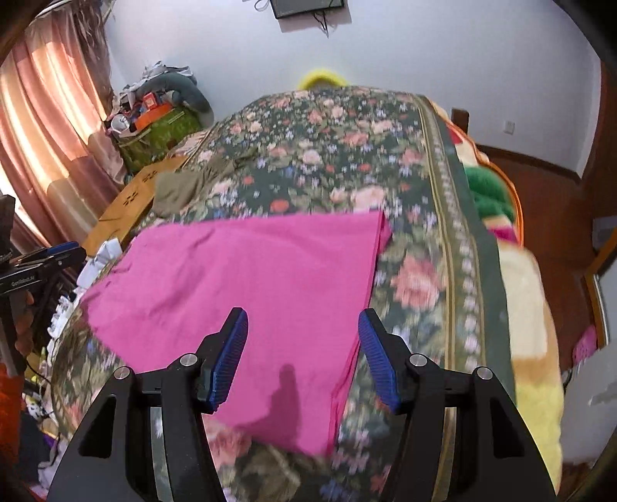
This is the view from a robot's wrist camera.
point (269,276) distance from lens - 245mm
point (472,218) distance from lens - 242mm
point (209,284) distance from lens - 231mm
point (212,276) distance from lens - 241mm
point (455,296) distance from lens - 180mm
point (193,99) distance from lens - 1328mm
